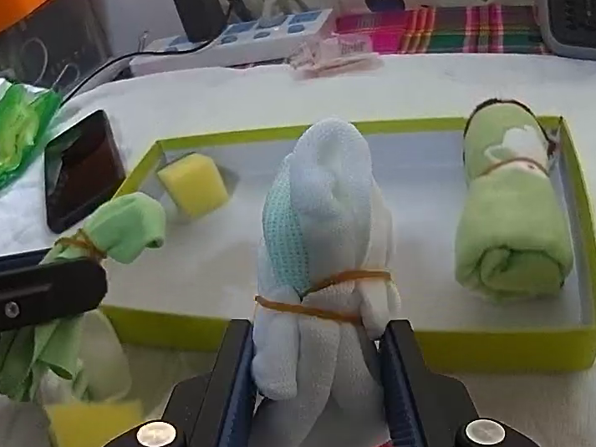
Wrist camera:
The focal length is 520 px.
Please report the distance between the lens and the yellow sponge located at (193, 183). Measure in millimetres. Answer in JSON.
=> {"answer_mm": 317}
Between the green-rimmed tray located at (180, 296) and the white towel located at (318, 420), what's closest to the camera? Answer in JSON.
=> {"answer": "white towel"}
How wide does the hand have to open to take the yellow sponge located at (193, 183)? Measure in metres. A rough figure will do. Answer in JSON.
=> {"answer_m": 0.03}
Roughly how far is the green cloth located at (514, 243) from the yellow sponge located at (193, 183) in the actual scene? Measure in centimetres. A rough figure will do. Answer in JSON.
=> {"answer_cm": 20}
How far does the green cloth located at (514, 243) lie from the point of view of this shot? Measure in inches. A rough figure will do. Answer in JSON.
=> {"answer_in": 8}
